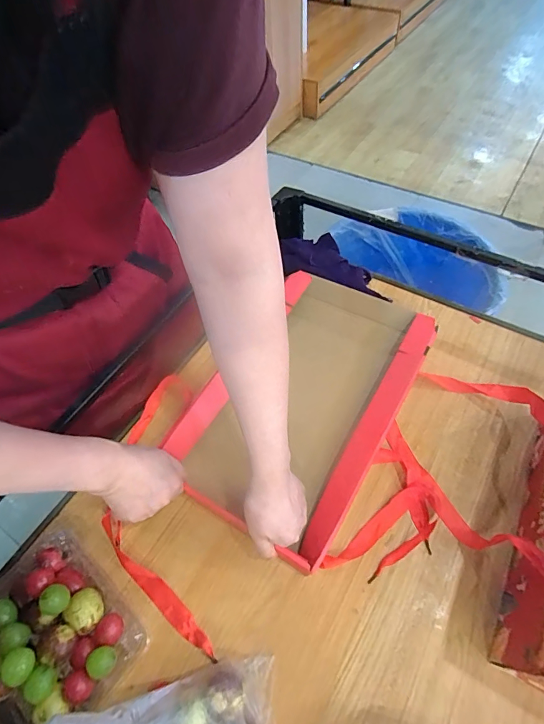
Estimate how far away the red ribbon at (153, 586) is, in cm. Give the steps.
Opposite edges: (102, 519), (216, 663)
True span: about 22.7 cm
Span in the image = sqrt((216 - 102)^2 + (663 - 519)^2) = 184 px
Focal length: about 380 px
Depth = focal length * true span / span in the image = 380 * 22.7 / 184 = 46.9 cm
